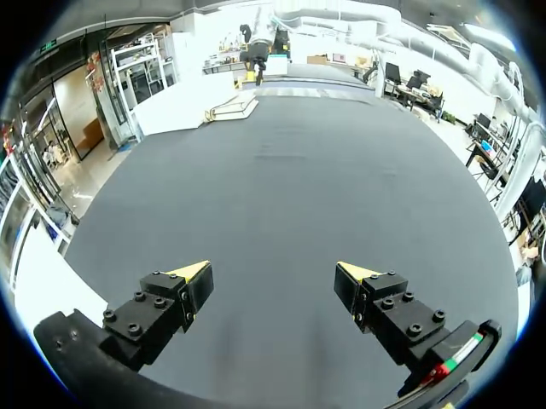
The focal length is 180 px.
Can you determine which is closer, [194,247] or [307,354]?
[307,354]

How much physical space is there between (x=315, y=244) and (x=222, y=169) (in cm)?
25.6

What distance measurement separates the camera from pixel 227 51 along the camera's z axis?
3508mm

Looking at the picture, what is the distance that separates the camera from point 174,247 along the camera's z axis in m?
0.261

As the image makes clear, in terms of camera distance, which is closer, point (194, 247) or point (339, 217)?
point (194, 247)

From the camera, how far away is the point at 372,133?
19.44 inches

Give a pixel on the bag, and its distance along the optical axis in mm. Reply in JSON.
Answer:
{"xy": [230, 107], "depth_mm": 607}

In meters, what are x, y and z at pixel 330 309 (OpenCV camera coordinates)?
(0.073, 0.135, 0.192)

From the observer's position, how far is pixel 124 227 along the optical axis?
0.288 m

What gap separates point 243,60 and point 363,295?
2.670ft

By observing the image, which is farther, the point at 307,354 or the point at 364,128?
the point at 364,128

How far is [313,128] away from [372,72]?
12.337 ft

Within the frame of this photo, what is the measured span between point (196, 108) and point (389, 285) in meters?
0.667

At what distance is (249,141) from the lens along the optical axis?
1.527 feet

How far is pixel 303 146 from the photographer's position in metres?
0.437

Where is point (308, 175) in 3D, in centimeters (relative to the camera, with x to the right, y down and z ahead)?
(7.3, -5.7, 36.1)

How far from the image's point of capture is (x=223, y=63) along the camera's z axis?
371.1 centimetres

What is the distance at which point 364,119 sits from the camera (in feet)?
1.871
